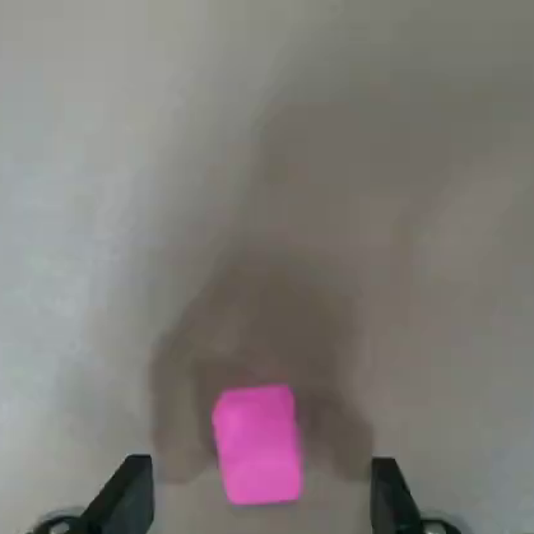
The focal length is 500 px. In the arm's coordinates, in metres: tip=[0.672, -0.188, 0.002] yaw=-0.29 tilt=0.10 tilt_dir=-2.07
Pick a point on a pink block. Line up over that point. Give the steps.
Pink block: pixel (258, 445)
Going straight down, the gripper lands at: (264, 473)
Offset right in the picture ~ 0.000 m
Offset up in the picture ~ 0.016 m
Picture right, in the arm's axes = (cos(yaw), sin(yaw)) = (cos(-0.29), sin(-0.29)) = (0.958, -0.286)
Picture up, in the arm's axes = (-sin(yaw), cos(yaw)) = (0.286, 0.958)
Move = offset right * picture right + offset up * picture up = 0.000 * (0.958, -0.286) + 0.016 * (0.286, 0.958) = (0.005, 0.015) m
Target = tip + move = (0.672, -0.188) + (0.005, 0.015) = (0.677, -0.173) m
Distance to move = sqrt(0.005**2 + 0.015**2) = 0.016 m
Lined up before the move (within 0.02 m)? 0.016 < 0.02, so yes
